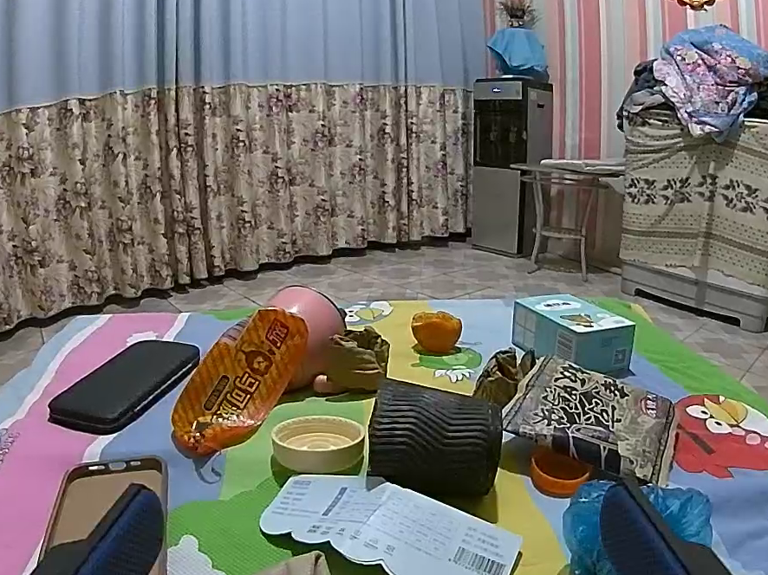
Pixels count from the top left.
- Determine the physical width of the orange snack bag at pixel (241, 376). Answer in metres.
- 0.064 m
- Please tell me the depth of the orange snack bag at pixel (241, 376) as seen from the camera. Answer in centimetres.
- 39.0 cm
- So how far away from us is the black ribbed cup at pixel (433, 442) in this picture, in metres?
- 0.279 m
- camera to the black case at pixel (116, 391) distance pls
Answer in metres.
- 0.405 m
